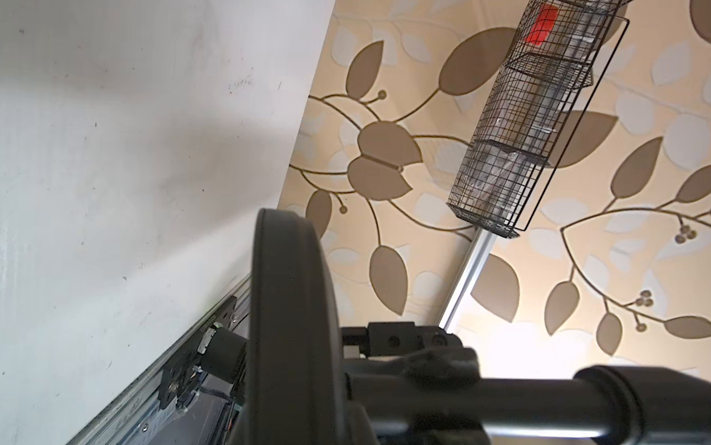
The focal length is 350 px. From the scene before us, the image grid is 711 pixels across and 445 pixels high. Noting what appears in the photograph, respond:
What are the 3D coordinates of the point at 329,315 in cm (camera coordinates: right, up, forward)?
(-0.6, -1.9, 7.4)

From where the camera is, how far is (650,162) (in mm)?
701

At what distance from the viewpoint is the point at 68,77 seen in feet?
0.528

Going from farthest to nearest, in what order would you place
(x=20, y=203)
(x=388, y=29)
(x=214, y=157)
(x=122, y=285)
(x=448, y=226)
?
(x=448, y=226) > (x=388, y=29) > (x=214, y=157) > (x=122, y=285) > (x=20, y=203)

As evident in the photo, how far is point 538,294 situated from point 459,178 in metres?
0.296

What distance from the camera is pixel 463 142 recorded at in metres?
0.722

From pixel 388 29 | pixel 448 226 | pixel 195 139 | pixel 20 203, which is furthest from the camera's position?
pixel 448 226

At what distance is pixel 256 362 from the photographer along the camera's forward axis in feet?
0.212

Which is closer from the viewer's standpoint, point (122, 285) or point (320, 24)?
point (122, 285)

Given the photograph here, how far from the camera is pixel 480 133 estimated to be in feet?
2.046

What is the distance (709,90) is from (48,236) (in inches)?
36.23

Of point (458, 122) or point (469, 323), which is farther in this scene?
point (469, 323)

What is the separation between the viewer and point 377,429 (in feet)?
0.389

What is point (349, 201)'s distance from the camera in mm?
765

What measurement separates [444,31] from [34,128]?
0.683 m

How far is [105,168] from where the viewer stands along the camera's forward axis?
206mm

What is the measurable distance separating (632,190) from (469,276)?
1.019 feet

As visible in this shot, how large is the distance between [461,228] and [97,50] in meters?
0.686

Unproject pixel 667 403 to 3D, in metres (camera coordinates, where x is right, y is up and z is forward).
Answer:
(0.111, -0.061, 0.145)

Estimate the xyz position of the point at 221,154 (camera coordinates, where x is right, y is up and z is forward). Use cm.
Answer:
(-14.8, 7.0, 36.7)

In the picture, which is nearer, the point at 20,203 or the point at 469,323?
the point at 20,203

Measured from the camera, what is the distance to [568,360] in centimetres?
78.7

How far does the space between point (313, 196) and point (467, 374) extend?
65.5 cm
